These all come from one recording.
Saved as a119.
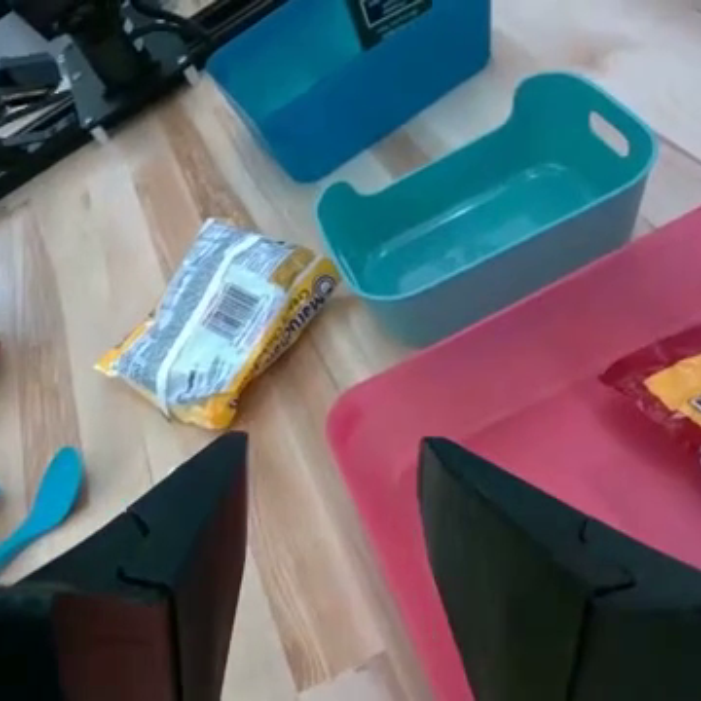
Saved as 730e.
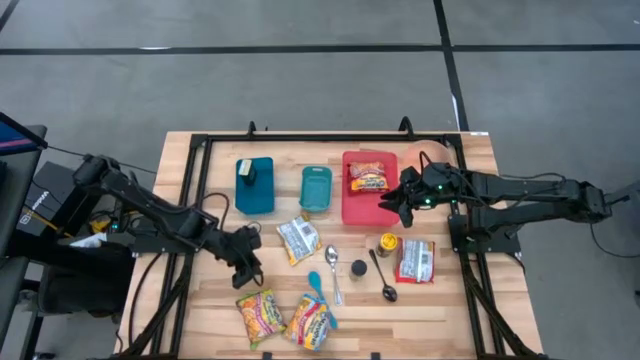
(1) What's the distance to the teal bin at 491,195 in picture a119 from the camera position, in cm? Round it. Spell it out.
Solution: Thirty-eight centimetres.
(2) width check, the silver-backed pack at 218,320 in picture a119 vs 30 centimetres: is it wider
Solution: No.
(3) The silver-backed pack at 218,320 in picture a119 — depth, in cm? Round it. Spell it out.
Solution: Thirty-six centimetres.
